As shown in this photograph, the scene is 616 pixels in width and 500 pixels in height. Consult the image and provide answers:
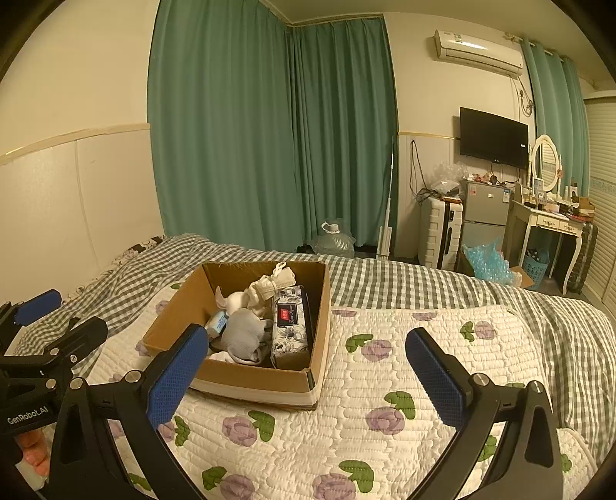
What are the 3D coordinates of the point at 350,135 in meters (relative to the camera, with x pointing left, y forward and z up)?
(-0.390, 1.939, 1.123)

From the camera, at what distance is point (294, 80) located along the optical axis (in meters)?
1.741

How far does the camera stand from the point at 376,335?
349 millimetres

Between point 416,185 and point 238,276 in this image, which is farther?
point 416,185

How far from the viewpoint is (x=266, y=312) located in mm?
344

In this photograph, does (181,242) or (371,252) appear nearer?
(181,242)

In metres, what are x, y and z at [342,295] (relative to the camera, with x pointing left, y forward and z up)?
(-0.068, 0.463, -0.074)

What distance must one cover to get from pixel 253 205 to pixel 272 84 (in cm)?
102.7

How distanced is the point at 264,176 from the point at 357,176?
0.893 meters

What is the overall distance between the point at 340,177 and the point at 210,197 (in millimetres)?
1347

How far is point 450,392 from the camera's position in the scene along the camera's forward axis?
0.201 ft

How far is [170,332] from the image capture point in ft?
0.940

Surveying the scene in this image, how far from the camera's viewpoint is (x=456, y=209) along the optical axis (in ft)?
4.729

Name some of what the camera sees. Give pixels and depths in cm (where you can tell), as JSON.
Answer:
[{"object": "dressing table", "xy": [551, 223]}, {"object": "suitcase", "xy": [441, 230], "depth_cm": 154.7}, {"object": "water jug", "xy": [335, 240]}, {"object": "small fridge", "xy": [485, 215], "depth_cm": 139.0}]

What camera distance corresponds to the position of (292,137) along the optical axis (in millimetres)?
1965

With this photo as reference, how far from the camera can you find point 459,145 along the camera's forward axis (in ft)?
5.118

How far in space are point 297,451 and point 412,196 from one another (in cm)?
210.2

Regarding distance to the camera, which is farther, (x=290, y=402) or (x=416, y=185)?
(x=416, y=185)
